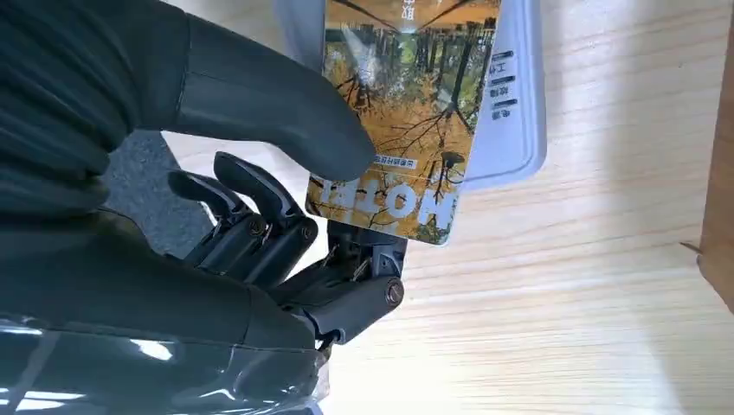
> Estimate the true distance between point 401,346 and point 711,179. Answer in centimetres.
around 19.0cm
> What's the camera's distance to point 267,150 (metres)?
around 0.189m
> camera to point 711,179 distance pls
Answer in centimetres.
around 15.9cm
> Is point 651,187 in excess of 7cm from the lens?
yes
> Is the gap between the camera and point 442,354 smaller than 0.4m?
yes
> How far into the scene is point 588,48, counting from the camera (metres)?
around 0.141m
